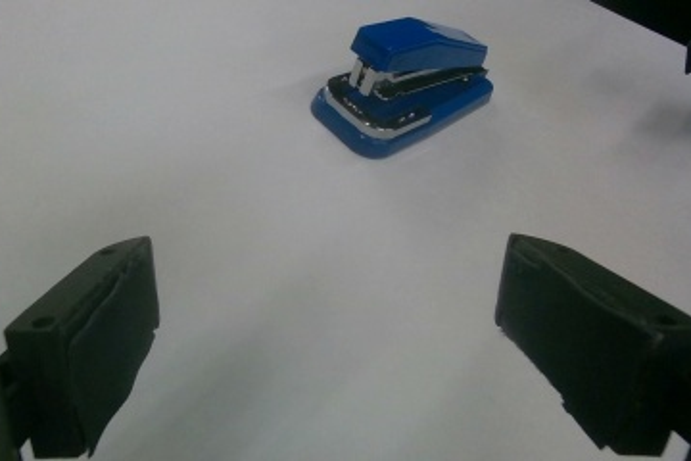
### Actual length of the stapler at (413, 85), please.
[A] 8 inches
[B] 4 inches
B

